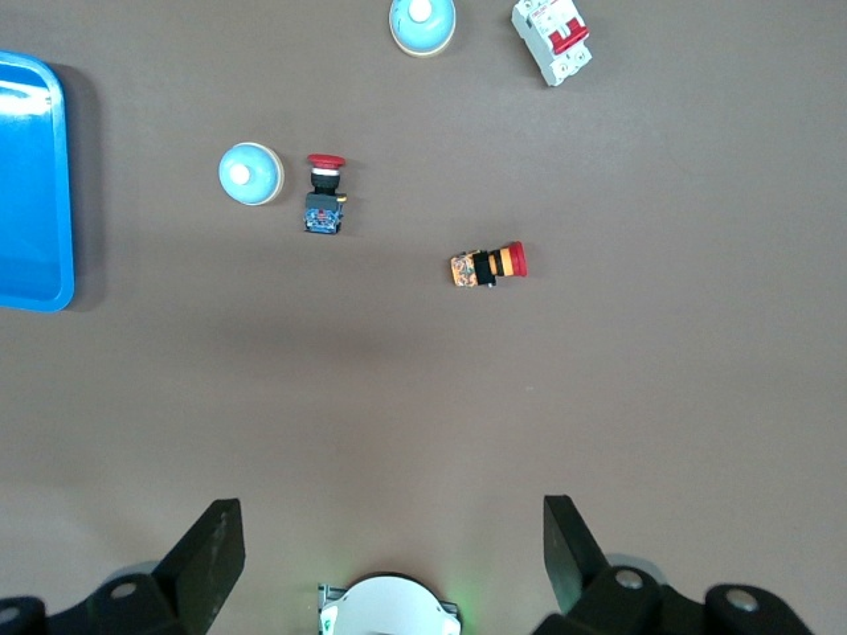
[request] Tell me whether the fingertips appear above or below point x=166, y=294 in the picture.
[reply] below
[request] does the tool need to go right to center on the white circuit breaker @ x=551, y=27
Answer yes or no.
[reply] yes
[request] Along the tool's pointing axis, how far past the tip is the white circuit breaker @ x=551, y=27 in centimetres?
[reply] 30.3 cm
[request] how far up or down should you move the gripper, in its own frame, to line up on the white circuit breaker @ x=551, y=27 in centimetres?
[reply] up 27.7 cm
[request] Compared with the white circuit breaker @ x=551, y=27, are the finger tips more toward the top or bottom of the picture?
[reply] bottom
